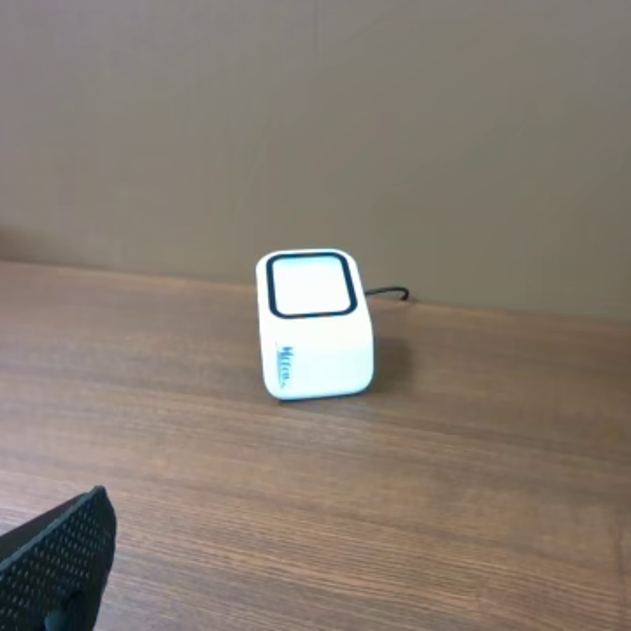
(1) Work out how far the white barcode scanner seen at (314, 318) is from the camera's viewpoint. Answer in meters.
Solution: Close to 0.46m.
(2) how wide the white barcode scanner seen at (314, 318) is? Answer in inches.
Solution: About 3in.
